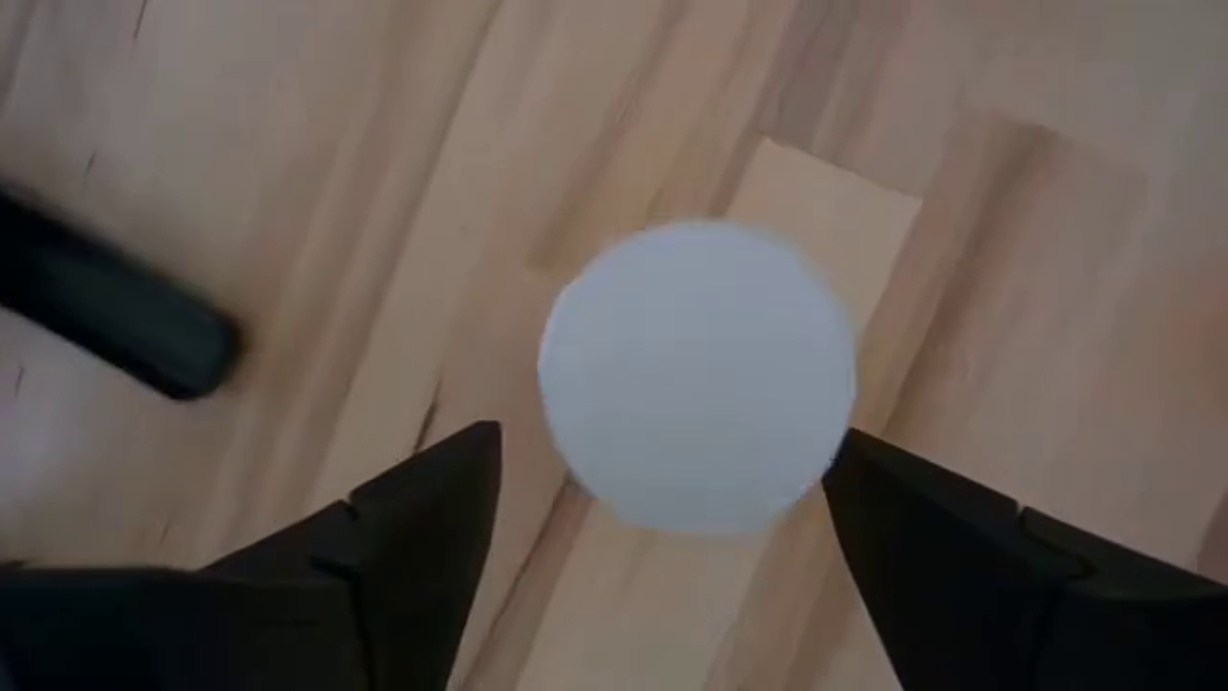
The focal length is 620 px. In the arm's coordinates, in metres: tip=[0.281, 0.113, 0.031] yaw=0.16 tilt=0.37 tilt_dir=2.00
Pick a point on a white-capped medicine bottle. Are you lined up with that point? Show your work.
White-capped medicine bottle: pixel (699, 375)
Going straight down, the gripper lands at: (676, 461)
Error right in the image ≈ 0.004 m
Error up in the image ≈ 0.016 m
Image right, in the arm's axes = (cos(yaw), sin(yaw)) = (cos(0.16), sin(0.16)) = (0.987, 0.159)
Image up, in the arm's axes = (-sin(yaw), cos(yaw)) = (-0.159, 0.987)
Move = error right × image right + error up × image up = 0.004 × (0.987, 0.159) + 0.016 × (-0.159, 0.987) = (0.001, 0.016) m
Target = tip + move = (0.281, 0.113) + (0.001, 0.016) = (0.282, 0.129) m
Distance to move = √(0.001² + 0.016²) = 0.016 m
Lined up (within 0.02 m)? 0.016 < 0.02, so yes
